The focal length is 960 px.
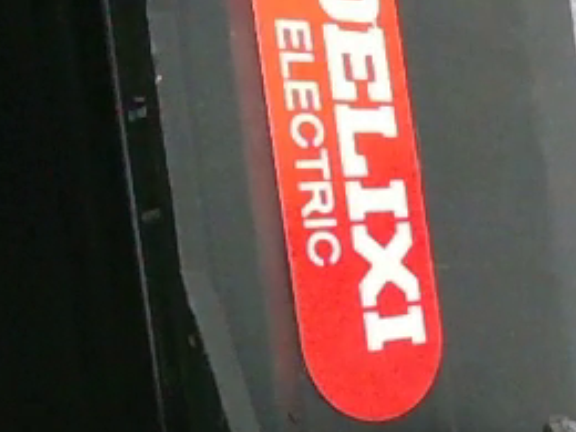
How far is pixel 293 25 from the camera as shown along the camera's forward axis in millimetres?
128

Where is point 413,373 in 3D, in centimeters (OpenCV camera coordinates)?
(1.7, 2.1, 12.7)

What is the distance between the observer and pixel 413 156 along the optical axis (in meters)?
0.136

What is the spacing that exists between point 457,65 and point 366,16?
1.8 centimetres

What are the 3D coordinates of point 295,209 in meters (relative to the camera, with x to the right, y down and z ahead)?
(0.001, -0.001, 0.122)

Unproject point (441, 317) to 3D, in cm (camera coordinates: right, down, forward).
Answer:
(2.2, 1.4, 13.2)

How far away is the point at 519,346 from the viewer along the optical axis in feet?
0.461

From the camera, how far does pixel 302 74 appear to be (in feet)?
0.417

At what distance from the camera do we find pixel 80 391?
0.134m

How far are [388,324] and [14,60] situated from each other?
6.4cm

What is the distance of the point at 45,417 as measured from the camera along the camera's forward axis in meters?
0.134

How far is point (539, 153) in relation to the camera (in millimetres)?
153

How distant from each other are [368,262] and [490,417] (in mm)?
30

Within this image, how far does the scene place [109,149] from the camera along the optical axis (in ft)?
0.410

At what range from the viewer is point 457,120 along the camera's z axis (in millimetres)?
143
